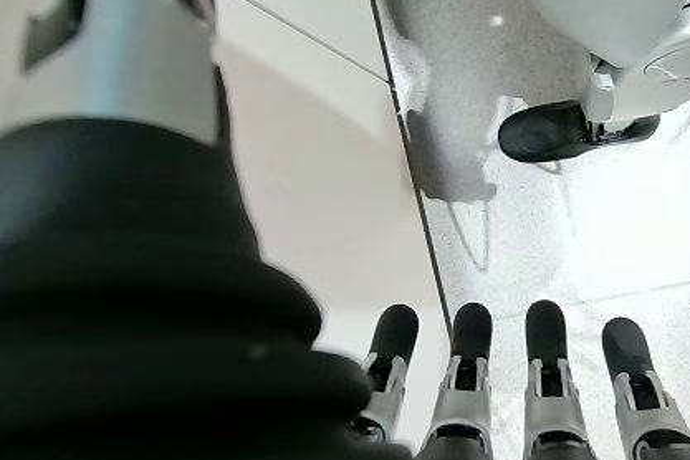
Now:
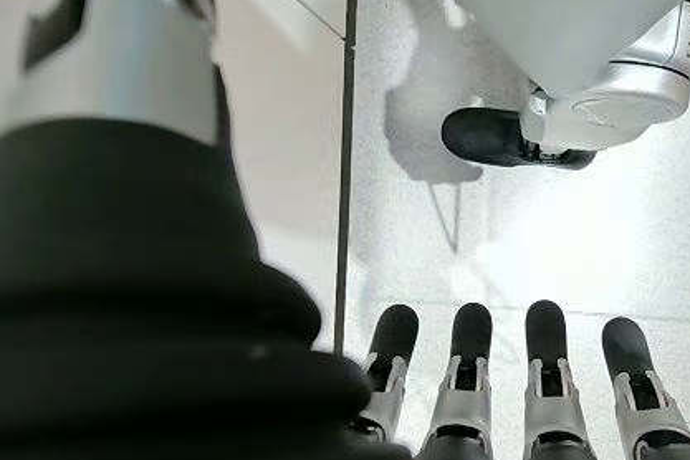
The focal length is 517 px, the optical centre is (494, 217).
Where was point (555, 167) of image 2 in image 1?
[621, 144]
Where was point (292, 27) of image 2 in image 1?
[343, 84]
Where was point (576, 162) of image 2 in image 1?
[642, 133]
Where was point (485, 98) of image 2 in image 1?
[530, 98]
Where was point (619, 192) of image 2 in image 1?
out of view
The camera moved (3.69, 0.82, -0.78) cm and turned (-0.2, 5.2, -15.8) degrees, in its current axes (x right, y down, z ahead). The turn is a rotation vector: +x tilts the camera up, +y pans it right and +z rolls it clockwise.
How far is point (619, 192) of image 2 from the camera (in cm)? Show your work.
Same point in image 1: out of view, so can't triangulate
Depth by eye ≈ 63.2 cm
